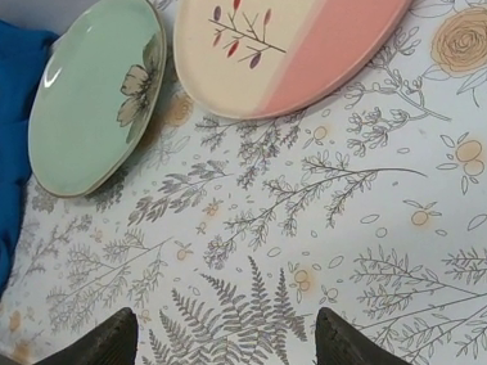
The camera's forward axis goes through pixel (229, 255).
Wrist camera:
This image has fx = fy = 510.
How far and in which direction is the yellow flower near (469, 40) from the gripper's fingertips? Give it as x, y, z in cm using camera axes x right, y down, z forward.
(13.4, -13.7, 12.6)

